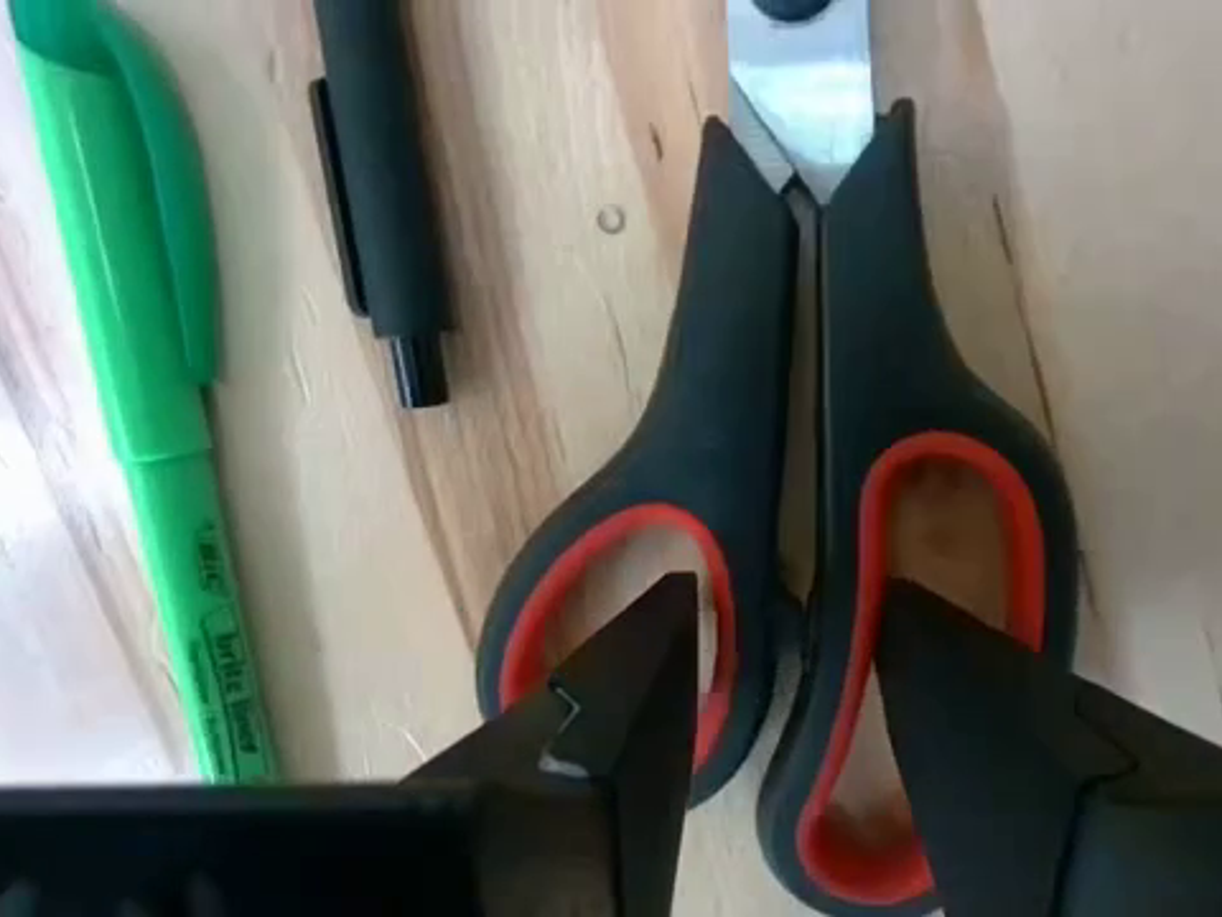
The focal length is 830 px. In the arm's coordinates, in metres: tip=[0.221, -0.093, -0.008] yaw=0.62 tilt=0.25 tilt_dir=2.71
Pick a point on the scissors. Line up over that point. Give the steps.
Scissors: at (823, 459)
Going straight down, the gripper lands at: (790, 610)
Error right in the picture ≈ 0.004 m
Error up in the picture ≈ 0.022 m
Picture right, in the arm's axes = (cos(yaw), sin(yaw)) = (cos(0.62), sin(0.62)) = (0.814, 0.581)
Picture up, in the arm's axes = (-sin(yaw), cos(yaw)) = (-0.581, 0.814)
Move = error right × picture right + error up × picture up = 0.004 × (0.814, 0.581) + 0.022 × (-0.581, 0.814) = (-0.010, 0.020) m
Goal = tip + move = (0.221, -0.093) + (-0.010, 0.020) = (0.211, -0.073) m
Length of the move = √((-0.010)² + 0.020²) = 0.022 m
Lined up before moving (within 0.02 m)? 0.022 ≥ 0.02, so no
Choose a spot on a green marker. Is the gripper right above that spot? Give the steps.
Green marker: at (136, 380)
Going straight down, the gripper lands at: (790, 610)
Error right in the picture ≈ -0.082 m
Error up in the picture ≈ 0.030 m
Picture right, in the arm's axes = (cos(yaw), sin(yaw)) = (cos(0.62), sin(0.62)) = (0.814, 0.581)
Picture up, in the arm's axes = (-sin(yaw), cos(yaw)) = (-0.581, 0.814)
Move = error right × picture right + error up × picture up = -0.082 × (0.814, 0.581) + 0.030 × (-0.581, 0.814) = (-0.084, -0.023) m
Goal = tip + move = (0.221, -0.093) + (-0.084, -0.023) = (0.137, -0.116) m
Length of the move = √((-0.084)² + (-0.023)²) = 0.087 m
Lined up (within 0.02 m)? 0.087 ≥ 0.02, so no
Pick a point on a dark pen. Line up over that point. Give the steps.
Dark pen: at (378, 205)
Going straight down, the gripper lands at: (790, 610)
Error right in the picture ≈ -0.049 m
Error up in the picture ≈ 0.051 m
Picture right, in the arm's axes = (cos(yaw), sin(yaw)) = (cos(0.62), sin(0.62)) = (0.814, 0.581)
Picture up, in the arm's axes = (-sin(yaw), cos(yaw)) = (-0.581, 0.814)
Move = error right × picture right + error up × picture up = -0.049 × (0.814, 0.581) + 0.051 × (-0.581, 0.814) = (-0.070, 0.013) m
Goal = tip + move = (0.221, -0.093) + (-0.070, 0.013) = (0.151, -0.080) m
Length of the move = √((-0.070)² + 0.013²) = 0.071 m
Lined up before moving (within 0.02 m)? 0.071 ≥ 0.02, so no
